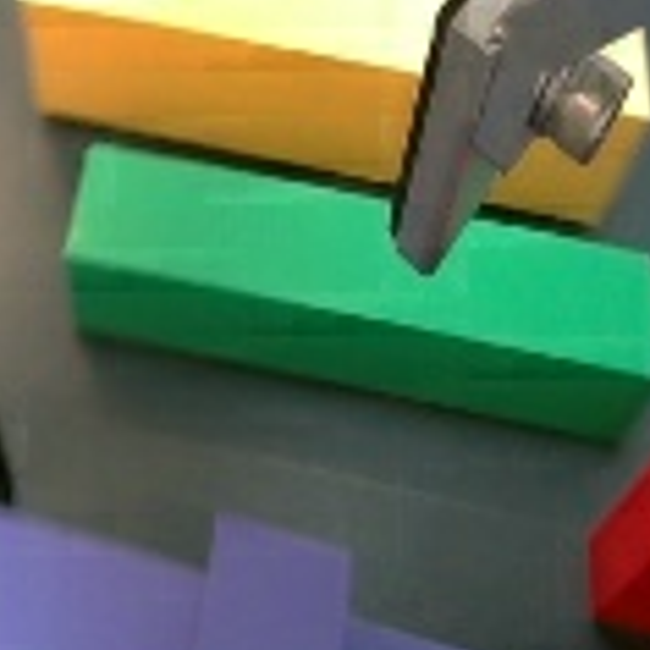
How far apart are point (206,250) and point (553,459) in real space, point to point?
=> I'd say 13.4 cm.
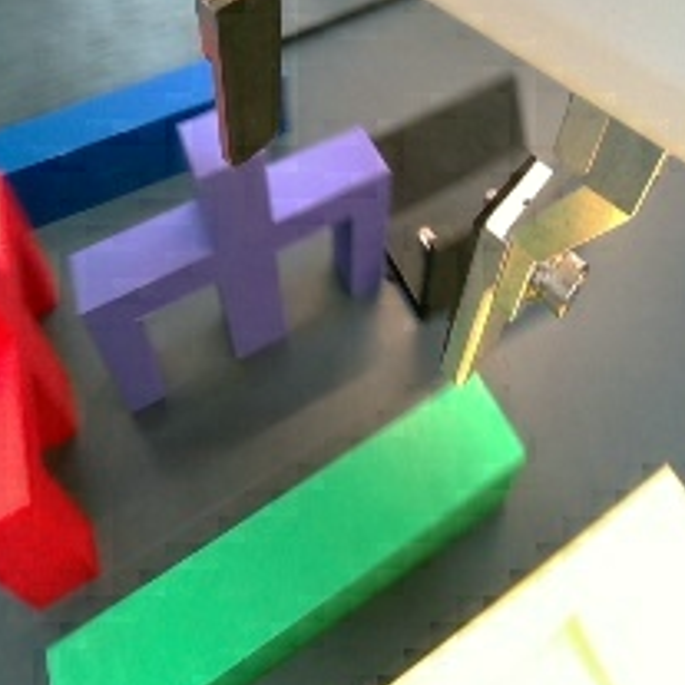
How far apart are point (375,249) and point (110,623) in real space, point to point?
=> I'd say 18.9 cm.
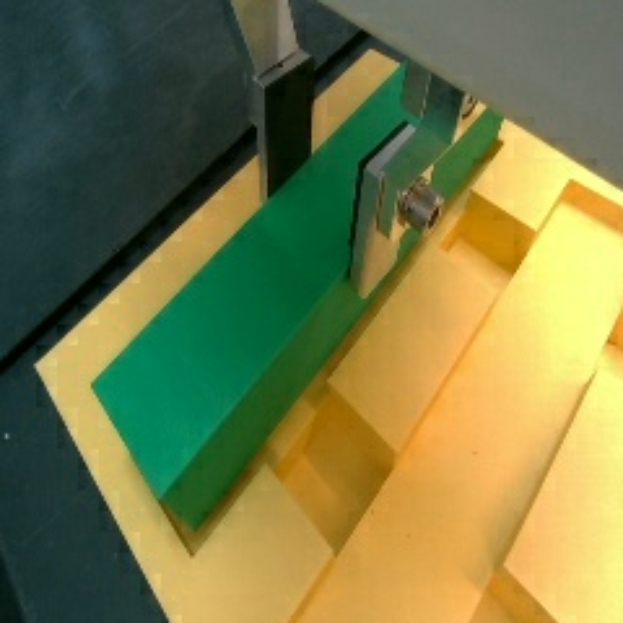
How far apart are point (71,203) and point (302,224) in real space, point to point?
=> I'd say 18.3 cm.
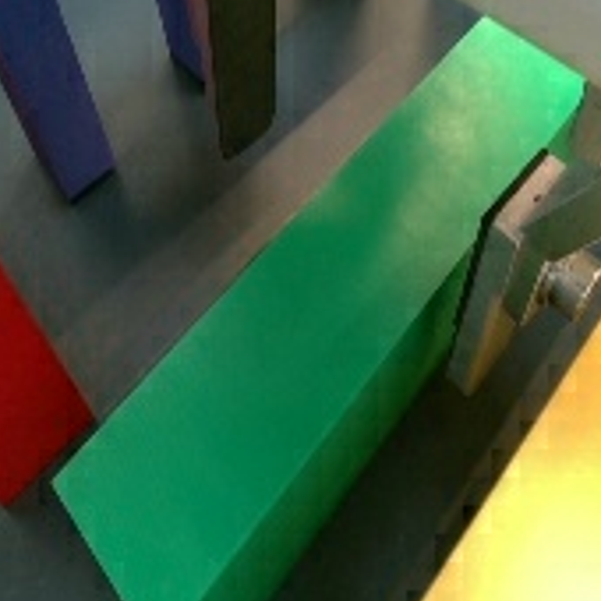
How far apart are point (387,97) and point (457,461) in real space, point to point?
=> I'd say 11.3 cm.
